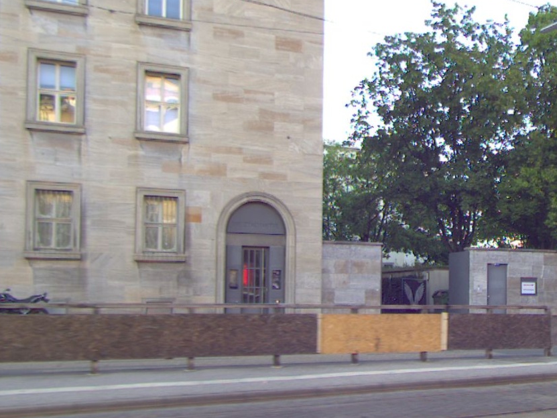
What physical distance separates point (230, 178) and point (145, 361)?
12.6 metres

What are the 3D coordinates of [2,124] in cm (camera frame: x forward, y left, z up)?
(2367, 873, 253)

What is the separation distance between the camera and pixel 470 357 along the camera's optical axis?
11.7m

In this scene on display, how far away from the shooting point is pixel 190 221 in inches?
963

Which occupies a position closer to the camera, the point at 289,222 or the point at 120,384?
the point at 120,384

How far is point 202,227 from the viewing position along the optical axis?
80.4ft

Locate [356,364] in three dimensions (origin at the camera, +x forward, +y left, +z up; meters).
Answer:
(10.75, -1.27, -2.48)

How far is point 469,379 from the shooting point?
31.9ft

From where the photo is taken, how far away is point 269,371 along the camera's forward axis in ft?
33.5

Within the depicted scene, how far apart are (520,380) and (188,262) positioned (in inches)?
637

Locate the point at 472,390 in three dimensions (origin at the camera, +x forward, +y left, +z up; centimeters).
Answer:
(888, -272, -247)

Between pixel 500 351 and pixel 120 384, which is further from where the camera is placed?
pixel 500 351

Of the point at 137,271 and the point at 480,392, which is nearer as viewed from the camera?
the point at 480,392

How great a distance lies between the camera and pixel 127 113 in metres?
24.4

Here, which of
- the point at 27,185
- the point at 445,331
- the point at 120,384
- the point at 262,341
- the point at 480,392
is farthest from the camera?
the point at 27,185

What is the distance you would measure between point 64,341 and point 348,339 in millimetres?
4564

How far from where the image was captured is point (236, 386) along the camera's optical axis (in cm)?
882

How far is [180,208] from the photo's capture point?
961 inches

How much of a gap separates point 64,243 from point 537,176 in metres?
18.7

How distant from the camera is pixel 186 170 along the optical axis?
24617 millimetres

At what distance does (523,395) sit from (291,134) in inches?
714

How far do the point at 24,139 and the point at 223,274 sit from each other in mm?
7663

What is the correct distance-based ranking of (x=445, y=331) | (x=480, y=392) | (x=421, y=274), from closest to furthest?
(x=480, y=392) → (x=445, y=331) → (x=421, y=274)
